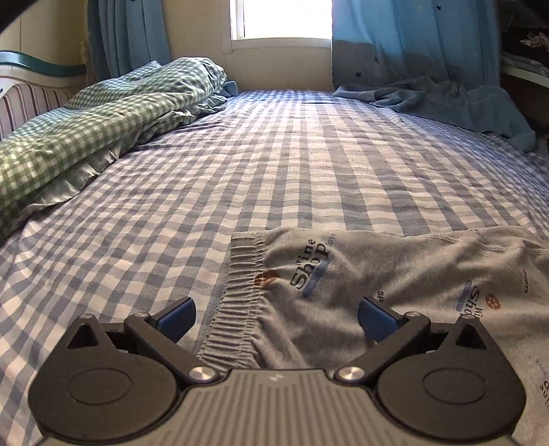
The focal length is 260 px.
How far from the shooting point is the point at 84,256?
212mm

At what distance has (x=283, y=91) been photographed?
1013 mm

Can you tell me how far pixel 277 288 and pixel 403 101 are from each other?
95.6 cm

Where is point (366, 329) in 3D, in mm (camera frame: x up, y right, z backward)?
(-47, 45, -120)

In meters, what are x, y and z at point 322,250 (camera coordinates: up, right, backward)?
(-0.009, 0.030, -0.171)

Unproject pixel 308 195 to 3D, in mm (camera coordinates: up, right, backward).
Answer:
(48, 34, -286)

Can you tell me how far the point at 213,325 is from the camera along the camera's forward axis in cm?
13.8

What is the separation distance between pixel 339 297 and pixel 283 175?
0.709 feet

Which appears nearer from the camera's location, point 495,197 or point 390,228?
point 390,228

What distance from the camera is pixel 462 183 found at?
1.075ft

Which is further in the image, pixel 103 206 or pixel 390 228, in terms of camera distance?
pixel 103 206

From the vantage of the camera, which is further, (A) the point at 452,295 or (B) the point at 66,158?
(B) the point at 66,158

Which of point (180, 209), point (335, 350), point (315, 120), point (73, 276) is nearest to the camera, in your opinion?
point (335, 350)

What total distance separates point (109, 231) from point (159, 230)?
69mm

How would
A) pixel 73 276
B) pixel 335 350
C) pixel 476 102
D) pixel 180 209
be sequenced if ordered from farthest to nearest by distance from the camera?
pixel 476 102, pixel 180 209, pixel 73 276, pixel 335 350

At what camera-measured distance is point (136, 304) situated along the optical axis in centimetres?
17.0

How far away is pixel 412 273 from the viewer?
0.167 meters

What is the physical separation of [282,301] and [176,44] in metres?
1.389

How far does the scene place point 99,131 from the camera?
367 millimetres

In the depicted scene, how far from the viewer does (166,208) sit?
280 mm

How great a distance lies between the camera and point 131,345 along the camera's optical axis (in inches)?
3.15

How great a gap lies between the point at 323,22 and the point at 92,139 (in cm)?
114.8

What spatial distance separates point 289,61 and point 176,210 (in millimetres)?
1097
